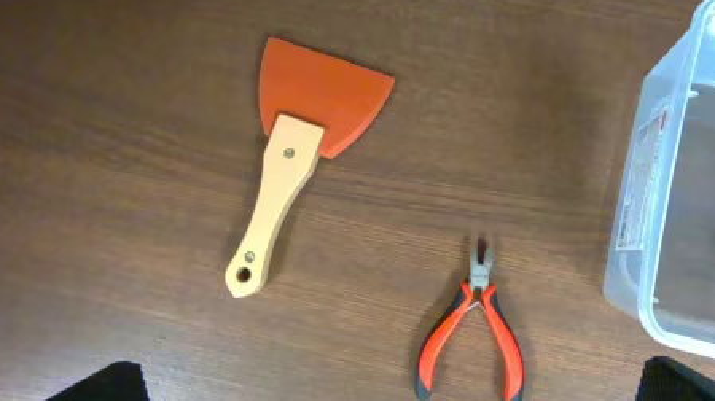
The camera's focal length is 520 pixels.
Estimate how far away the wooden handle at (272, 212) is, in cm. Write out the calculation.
Real span ≈ 12.5 cm
Edges: (245, 294), (303, 121)
Span in pixels = sqrt((303 - 245)^2 + (294 - 121)^2) = 182 px
Distance = focal length * real span / span in pixels = 520 * 12.5 / 182 = 35.7 cm
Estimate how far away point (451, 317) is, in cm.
34.6
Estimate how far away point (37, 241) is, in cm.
38.4
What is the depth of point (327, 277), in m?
0.36
